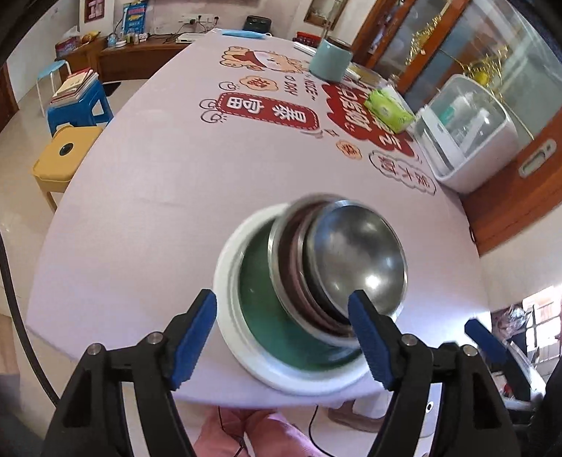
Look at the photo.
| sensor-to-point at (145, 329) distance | 19 cm |
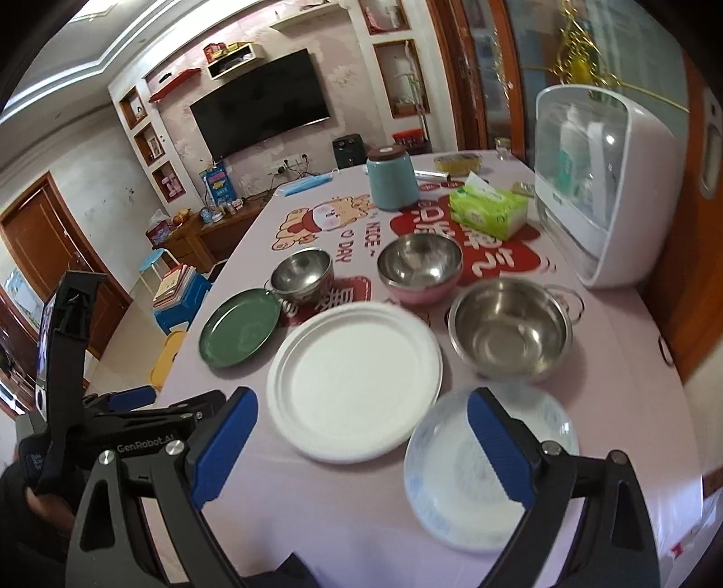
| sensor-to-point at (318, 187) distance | 85 cm |
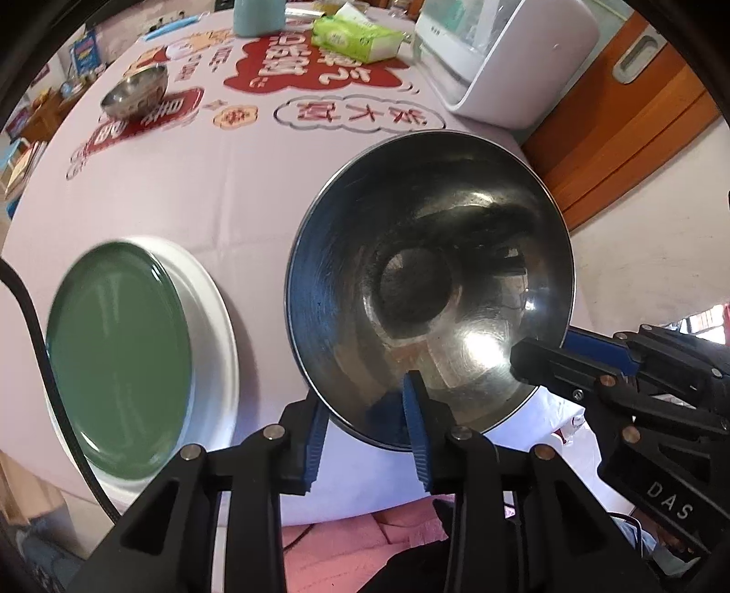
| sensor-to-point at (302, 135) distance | 26 cm |
